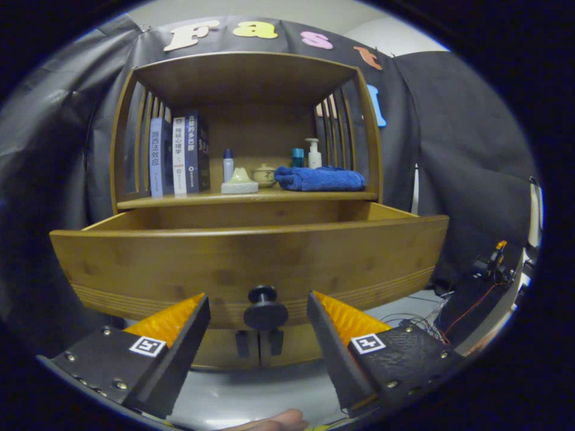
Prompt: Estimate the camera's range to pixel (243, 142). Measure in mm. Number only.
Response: 638

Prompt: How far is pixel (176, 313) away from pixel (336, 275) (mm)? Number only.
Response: 146

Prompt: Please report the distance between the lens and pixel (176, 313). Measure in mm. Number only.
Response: 95

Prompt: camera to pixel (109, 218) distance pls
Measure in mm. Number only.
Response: 231

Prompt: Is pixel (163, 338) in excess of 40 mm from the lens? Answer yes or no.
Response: Yes.

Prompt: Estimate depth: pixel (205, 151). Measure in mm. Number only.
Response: 554

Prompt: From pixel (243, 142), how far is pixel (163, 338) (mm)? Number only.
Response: 688

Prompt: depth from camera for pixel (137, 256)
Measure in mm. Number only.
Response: 134

